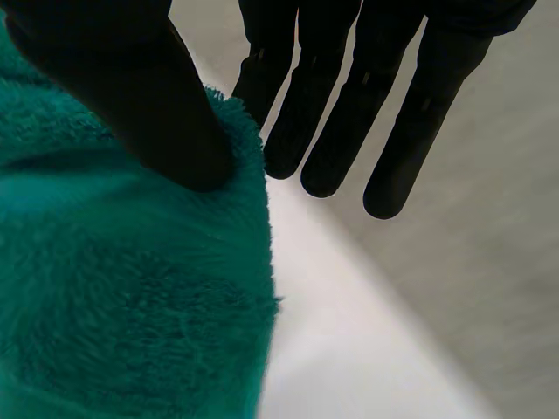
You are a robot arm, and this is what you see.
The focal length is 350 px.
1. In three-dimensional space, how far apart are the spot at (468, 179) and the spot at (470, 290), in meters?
~0.149 meters
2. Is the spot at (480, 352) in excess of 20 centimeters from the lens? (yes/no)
yes
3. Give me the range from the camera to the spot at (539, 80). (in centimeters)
~39.8 centimeters
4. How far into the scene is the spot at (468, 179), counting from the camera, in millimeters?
~450 millimeters
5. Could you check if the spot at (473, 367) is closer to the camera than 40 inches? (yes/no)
yes
